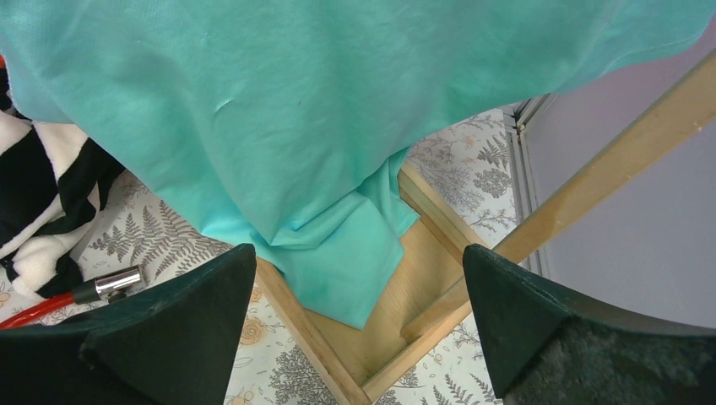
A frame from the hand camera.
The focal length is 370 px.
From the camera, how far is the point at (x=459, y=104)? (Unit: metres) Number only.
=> 0.360
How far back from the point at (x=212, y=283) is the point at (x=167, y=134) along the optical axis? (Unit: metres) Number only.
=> 0.150
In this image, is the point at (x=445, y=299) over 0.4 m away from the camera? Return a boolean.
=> false
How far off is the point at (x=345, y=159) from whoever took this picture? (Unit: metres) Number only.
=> 0.370
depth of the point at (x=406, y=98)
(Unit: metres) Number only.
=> 0.312
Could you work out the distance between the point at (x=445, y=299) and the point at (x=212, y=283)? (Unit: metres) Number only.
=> 0.243
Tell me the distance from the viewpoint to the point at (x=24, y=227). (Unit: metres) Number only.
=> 0.335
